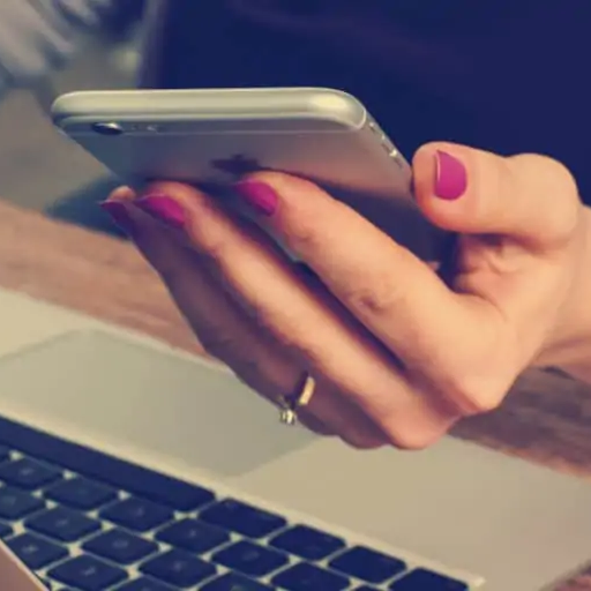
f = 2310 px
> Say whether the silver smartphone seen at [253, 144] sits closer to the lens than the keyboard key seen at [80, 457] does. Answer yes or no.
Yes
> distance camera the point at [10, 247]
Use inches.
30.9
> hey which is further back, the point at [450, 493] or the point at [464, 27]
point at [464, 27]
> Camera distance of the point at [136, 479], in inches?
22.7
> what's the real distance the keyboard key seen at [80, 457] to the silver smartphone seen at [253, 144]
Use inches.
4.6
